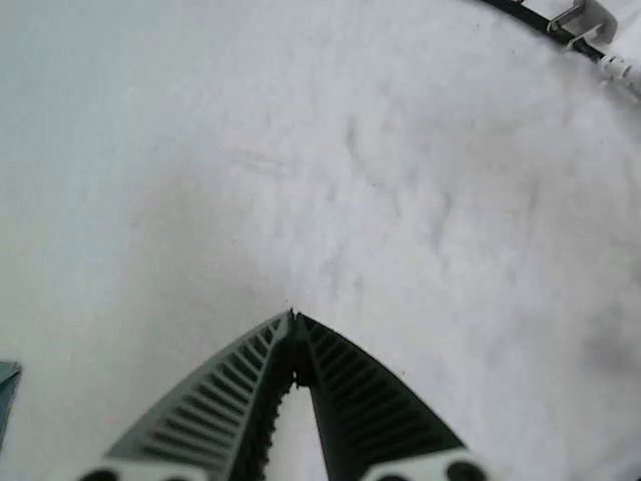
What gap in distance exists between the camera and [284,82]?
0.193 metres

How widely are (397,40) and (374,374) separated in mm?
139

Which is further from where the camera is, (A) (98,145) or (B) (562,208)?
(A) (98,145)

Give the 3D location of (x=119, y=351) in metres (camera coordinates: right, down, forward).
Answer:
(-0.076, 0.046, 0.182)

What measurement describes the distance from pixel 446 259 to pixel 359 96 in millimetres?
74

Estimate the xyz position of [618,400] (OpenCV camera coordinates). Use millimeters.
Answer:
(93, 50, 137)

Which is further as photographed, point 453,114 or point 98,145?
point 98,145

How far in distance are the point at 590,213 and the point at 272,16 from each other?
0.150 metres

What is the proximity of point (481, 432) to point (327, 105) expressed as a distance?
0.131m

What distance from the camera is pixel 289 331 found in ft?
0.399

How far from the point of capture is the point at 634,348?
14.0cm

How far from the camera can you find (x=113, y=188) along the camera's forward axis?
7.92 inches

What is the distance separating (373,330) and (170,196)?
10.1 cm

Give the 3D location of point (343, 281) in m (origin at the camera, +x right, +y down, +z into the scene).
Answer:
(0.012, 0.017, 0.166)

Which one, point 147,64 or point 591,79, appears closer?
point 591,79

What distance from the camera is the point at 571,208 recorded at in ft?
0.504

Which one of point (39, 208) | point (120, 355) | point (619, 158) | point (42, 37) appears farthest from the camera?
point (42, 37)

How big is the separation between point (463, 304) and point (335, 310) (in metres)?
0.044

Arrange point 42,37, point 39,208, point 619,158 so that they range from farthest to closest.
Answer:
point 42,37 → point 39,208 → point 619,158

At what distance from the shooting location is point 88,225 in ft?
0.655

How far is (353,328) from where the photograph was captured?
161 millimetres

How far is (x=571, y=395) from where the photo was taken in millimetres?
141

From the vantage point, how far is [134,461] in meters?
0.078
